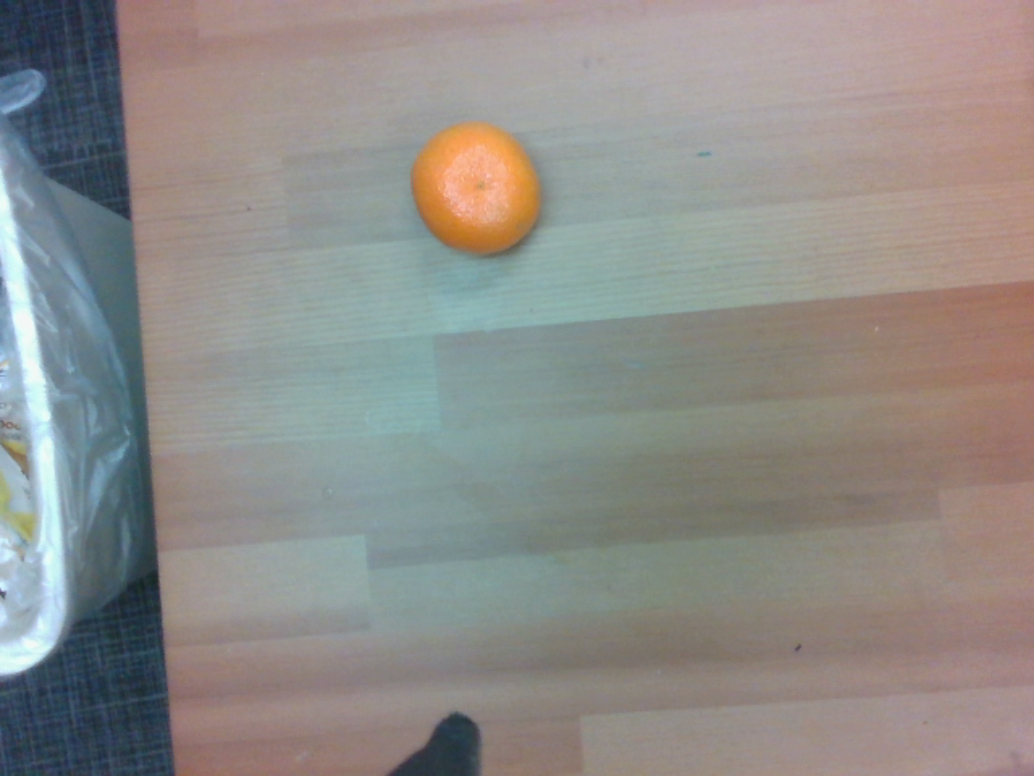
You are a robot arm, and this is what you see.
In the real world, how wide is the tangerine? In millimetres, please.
52 mm
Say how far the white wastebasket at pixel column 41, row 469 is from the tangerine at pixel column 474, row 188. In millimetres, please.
215 mm
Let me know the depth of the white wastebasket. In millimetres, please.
412 mm
